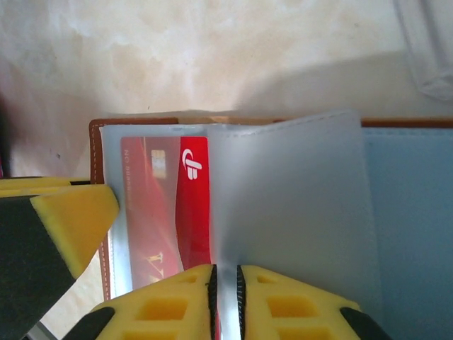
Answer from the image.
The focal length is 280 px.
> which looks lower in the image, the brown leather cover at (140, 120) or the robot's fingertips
The robot's fingertips
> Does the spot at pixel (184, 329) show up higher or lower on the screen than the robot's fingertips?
Lower
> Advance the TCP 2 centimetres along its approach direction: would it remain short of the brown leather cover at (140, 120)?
Yes
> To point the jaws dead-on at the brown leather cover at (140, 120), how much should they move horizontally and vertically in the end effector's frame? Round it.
0.04 metres to the left / 0.04 metres up
